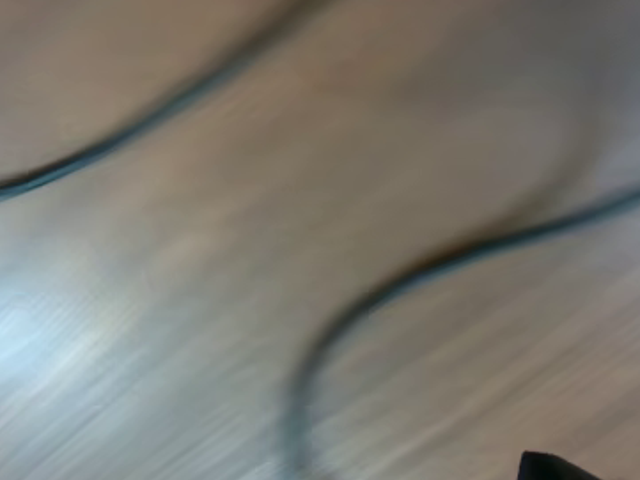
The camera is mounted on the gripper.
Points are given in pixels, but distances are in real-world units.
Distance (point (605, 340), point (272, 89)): 0.163 m
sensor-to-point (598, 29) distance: 0.214 m
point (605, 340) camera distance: 0.239 m
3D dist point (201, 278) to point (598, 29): 0.169 m
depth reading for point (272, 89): 0.216 m
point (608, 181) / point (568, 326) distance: 0.057 m
